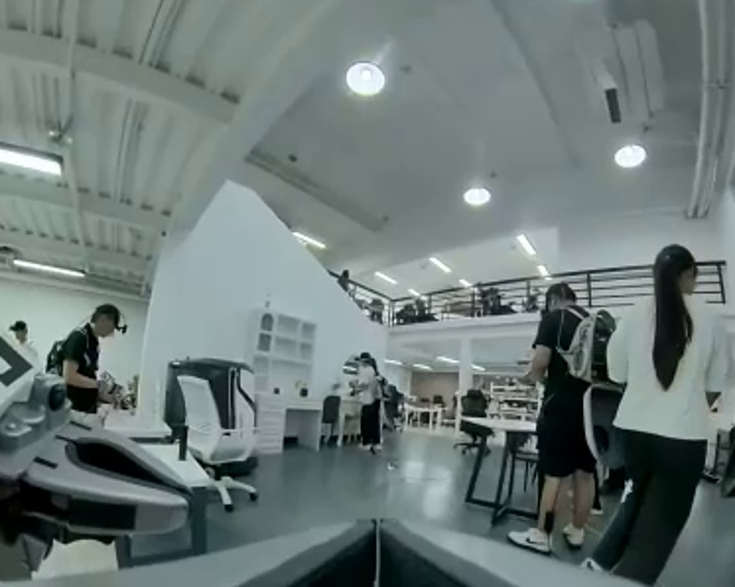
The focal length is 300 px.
<question>how far is the spot at 227,209 from the spot at 308,288 in real life</question>
<answer>Best guess: 1.74 m.</answer>
<question>How long would a straight line from the spot at 261,381 to the spot at 215,247 be?</question>
<answer>I'd say 1.89 m.</answer>
<question>In terms of depth, which comes first from the camera: the spot at 107,294 or the spot at 215,247?</question>
<answer>Closer: the spot at 215,247</answer>
<question>Pick the nearer of the spot at 343,457 and the spot at 308,288.</question>
<answer>Should be the spot at 343,457.</answer>
<question>How far away does the spot at 227,209 sit from the point where this was shot?</question>
<answer>It's about 4.01 m away.</answer>
<question>Between the spot at 107,294 and the spot at 282,432, how far is it?</question>
<answer>The distance is about 4.08 m.</answer>
